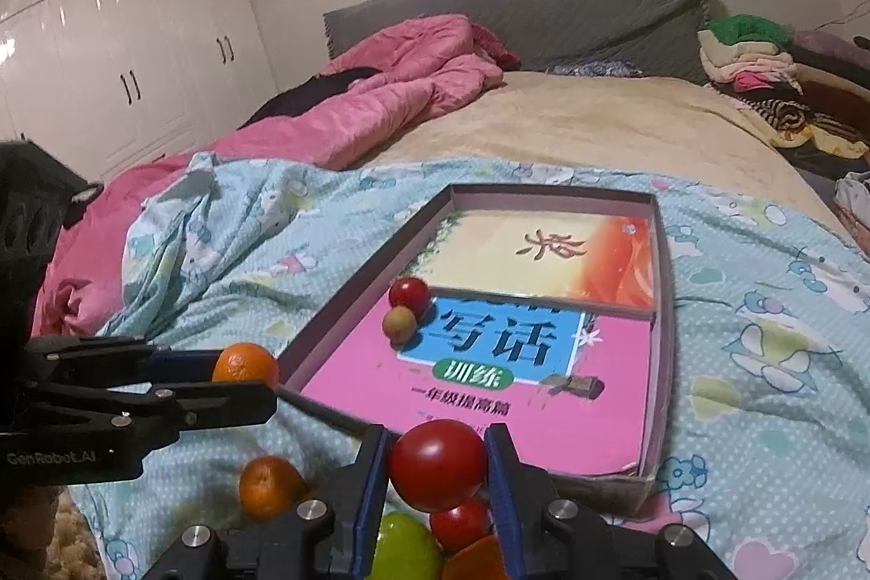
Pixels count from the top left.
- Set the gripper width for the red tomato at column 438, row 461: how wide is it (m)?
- Roughly 0.030 m.
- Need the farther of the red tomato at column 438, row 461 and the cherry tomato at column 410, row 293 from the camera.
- It's the cherry tomato.
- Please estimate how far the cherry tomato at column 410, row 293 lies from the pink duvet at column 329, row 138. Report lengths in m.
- Around 0.501 m.
